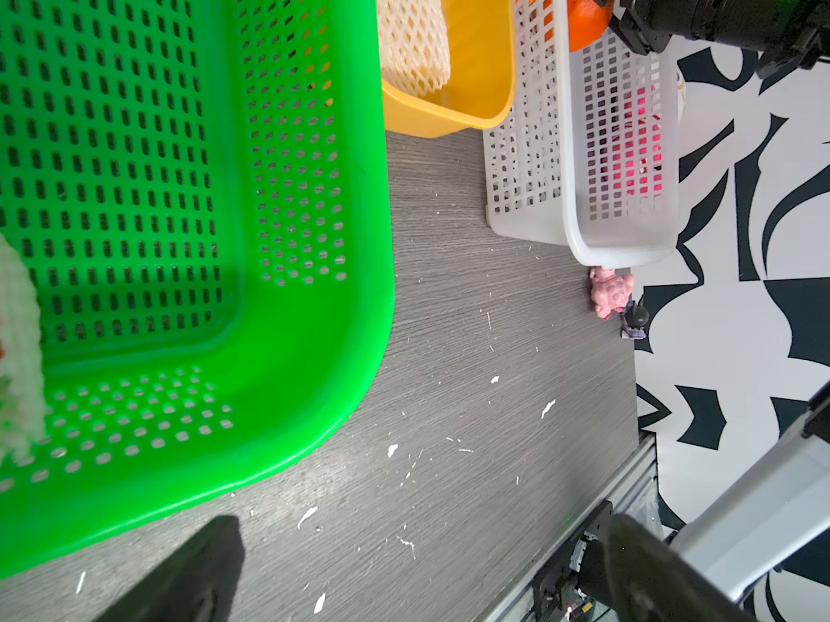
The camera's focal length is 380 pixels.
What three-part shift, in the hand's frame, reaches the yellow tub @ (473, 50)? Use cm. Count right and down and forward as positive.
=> (4.7, -13.4, 29.2)
